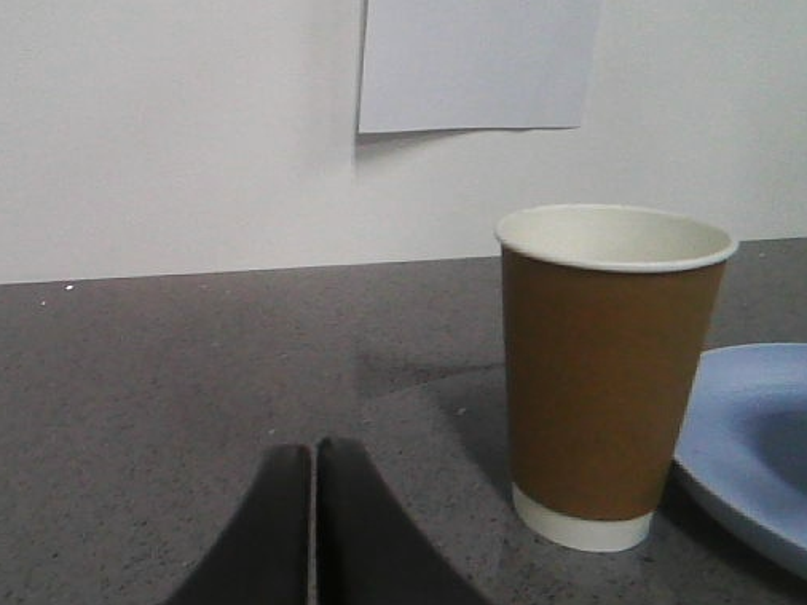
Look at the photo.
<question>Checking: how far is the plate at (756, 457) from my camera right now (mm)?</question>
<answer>Approximately 365 millimeters.</answer>
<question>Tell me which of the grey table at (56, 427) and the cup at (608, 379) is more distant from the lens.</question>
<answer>The grey table.</answer>
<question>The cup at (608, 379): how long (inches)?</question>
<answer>Approximately 5.6 inches.</answer>
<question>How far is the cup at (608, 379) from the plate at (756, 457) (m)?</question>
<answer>Approximately 0.131 meters.</answer>
